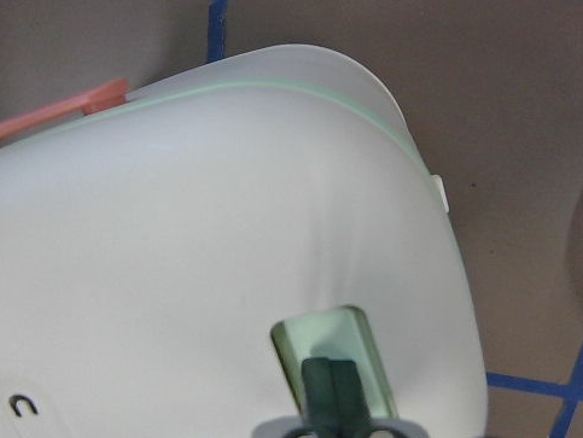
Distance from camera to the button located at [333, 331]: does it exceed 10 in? no
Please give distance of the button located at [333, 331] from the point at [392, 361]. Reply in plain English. roughly 0.7 in
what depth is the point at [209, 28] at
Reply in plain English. Depth: 11.7 in.
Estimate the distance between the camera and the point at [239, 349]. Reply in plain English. Approximately 6.0 in.
